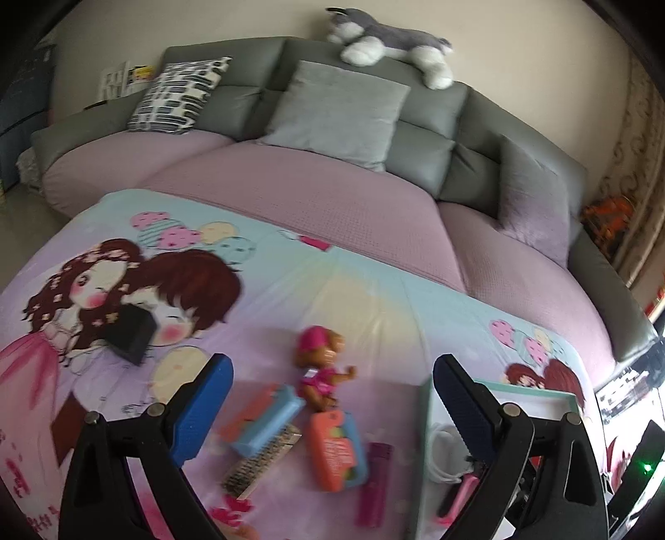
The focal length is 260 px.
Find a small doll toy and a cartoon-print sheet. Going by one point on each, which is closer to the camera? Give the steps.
Small doll toy: at (319, 345), depth ≈ 21.9 cm
Cartoon-print sheet: at (225, 282), depth ≈ 27.9 cm
Depths: 21.9 < 27.9
Closer to the camera: small doll toy
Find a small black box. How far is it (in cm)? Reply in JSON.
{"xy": [130, 334], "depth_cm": 18.0}
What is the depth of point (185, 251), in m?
0.296
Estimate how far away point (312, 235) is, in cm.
42.0
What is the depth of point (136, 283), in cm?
23.9
